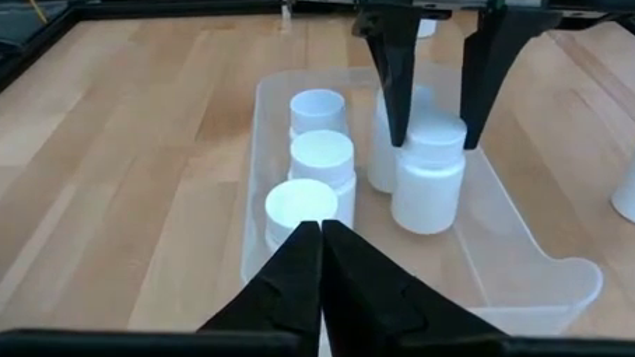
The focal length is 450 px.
Is it untrue that the cap at (322, 149) is not right of the bottle at (431, 163)?
No
From the camera's view, does putting your hand on the right side of the bottle at (431, 163) and pushing move the bottle at (431, 163) toward the cap at (322, 149)?
Yes
